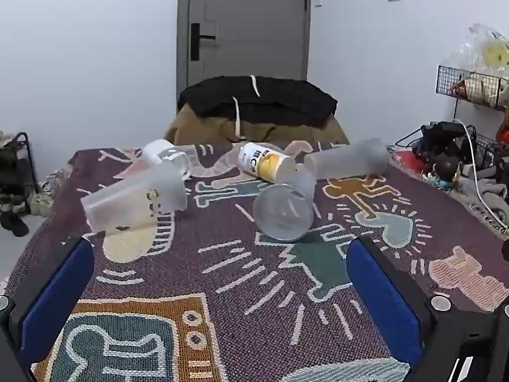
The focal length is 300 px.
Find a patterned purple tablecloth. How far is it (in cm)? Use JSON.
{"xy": [240, 280], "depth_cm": 34.0}
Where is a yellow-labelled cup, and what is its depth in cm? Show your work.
Location: (262, 163)
Opposite edges: (259, 178), (271, 149)
Span in pixels = √((271 − 259)² + (178 − 149)²) = 31 px
True span ≈ 6.2 cm
Distance = focal length × true span ÷ span in pixels = 300 × 6.2 ÷ 31 = 60.0 cm
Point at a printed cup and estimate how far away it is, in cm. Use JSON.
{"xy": [135, 201], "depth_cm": 42.5}
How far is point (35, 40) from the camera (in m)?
1.55
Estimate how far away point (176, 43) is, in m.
1.77
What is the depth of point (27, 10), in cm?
146.9
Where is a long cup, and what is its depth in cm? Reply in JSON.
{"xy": [346, 158], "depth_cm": 60.7}
